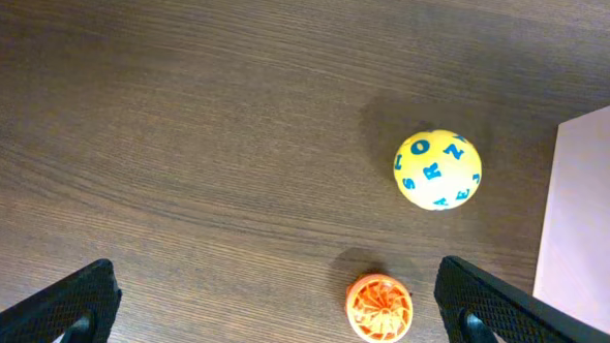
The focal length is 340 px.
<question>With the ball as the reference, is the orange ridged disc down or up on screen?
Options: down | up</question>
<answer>down</answer>
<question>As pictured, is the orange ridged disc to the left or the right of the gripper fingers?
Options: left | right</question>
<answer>right</answer>
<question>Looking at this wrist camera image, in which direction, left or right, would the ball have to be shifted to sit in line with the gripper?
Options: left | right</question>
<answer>left</answer>
